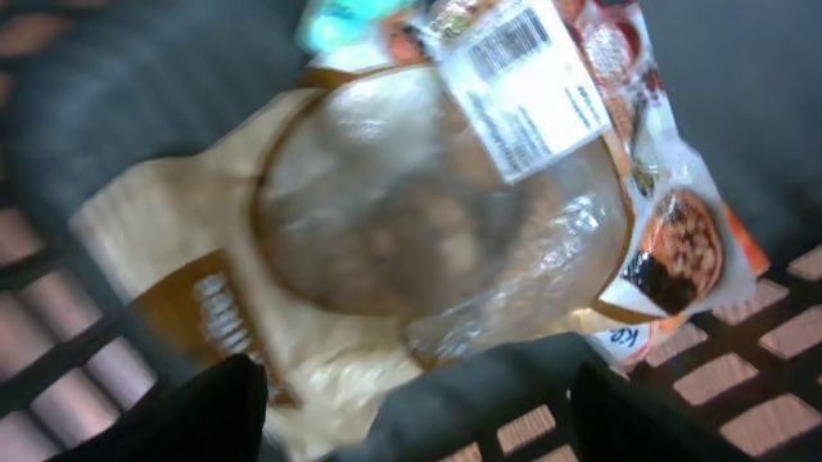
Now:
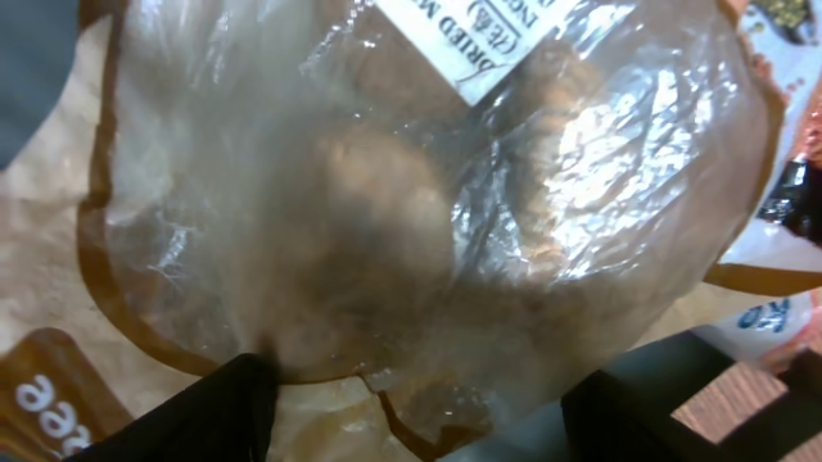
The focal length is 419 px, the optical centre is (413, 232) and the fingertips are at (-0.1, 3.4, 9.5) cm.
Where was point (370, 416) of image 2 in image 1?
[396, 340]
